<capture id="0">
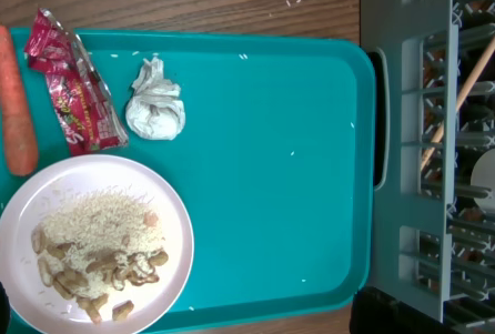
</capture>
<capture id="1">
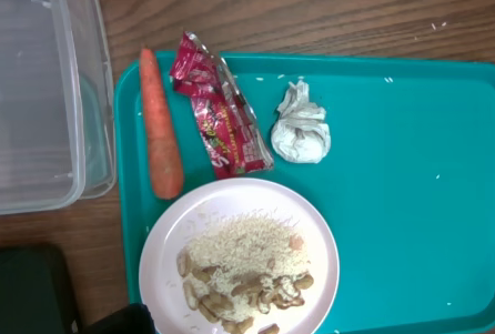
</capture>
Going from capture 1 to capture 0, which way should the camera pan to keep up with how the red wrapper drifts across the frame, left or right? left
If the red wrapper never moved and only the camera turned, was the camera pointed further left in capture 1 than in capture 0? yes
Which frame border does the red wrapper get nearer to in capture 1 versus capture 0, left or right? right
